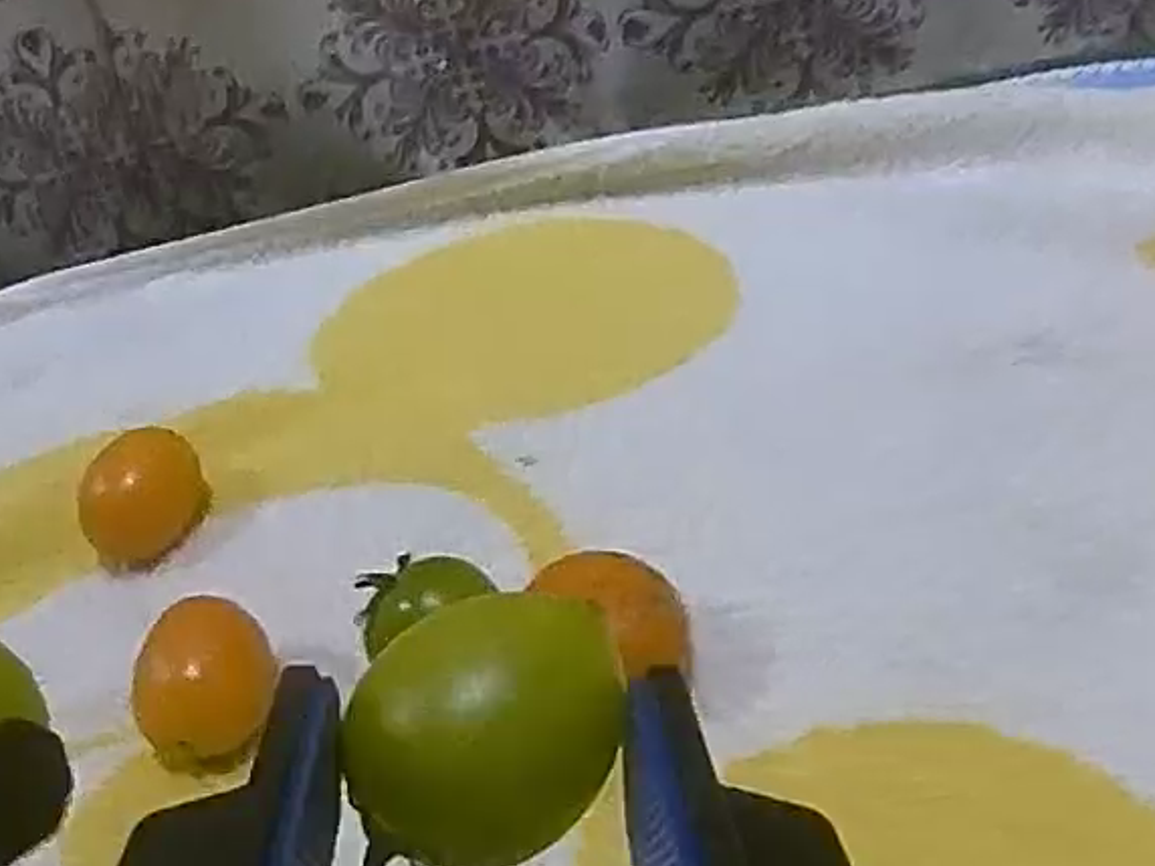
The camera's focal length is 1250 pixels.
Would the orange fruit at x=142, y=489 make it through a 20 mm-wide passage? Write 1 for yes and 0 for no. 0
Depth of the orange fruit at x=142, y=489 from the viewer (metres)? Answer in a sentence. The camera sees the orange fruit at x=142, y=489 at a depth of 0.360 m.
